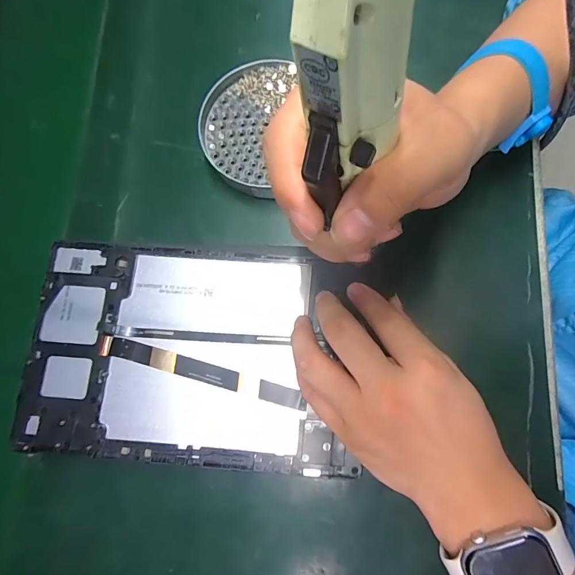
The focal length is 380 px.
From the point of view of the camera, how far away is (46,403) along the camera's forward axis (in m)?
0.28

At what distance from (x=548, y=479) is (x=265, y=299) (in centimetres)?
23.6

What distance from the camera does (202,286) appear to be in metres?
0.29

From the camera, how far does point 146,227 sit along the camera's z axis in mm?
332

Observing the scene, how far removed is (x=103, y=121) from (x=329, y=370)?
30.0cm

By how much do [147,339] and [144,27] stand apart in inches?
11.62

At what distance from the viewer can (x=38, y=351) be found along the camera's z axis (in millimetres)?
287

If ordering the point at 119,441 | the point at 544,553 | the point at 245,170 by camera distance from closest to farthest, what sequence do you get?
the point at 544,553, the point at 119,441, the point at 245,170

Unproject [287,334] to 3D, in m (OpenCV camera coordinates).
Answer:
(0.001, 0.034, 0.269)

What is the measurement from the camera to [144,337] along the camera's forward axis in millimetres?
282

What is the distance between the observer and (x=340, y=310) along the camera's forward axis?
22.5cm

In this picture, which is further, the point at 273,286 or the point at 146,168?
the point at 146,168

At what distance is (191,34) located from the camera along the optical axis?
376mm

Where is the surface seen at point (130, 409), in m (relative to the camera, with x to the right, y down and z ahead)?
(-0.107, 0.086, 0.270)

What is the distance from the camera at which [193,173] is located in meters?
0.34

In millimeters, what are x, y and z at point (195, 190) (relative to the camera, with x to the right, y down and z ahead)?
(-77, -81, 336)

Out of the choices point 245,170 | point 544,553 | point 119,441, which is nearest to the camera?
point 544,553

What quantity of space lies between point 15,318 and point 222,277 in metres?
0.18

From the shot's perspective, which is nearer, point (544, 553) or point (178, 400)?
point (544, 553)

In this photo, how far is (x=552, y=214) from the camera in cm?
40.0

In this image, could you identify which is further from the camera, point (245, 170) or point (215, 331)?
point (245, 170)

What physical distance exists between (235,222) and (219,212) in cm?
1.8

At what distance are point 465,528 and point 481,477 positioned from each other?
0.098 feet
